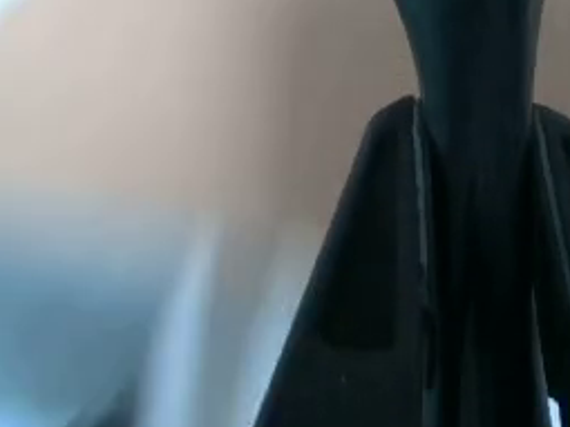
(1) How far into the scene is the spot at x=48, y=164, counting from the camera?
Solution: 213 millimetres
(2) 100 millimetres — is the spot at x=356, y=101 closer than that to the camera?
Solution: no
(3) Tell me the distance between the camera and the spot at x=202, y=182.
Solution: 199 millimetres
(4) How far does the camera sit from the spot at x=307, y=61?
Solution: 192 millimetres
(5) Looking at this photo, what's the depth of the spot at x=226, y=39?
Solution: 200 millimetres
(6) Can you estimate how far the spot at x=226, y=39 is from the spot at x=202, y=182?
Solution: 39 millimetres
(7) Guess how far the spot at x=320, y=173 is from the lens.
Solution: 189 millimetres
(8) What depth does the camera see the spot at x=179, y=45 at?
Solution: 204 millimetres
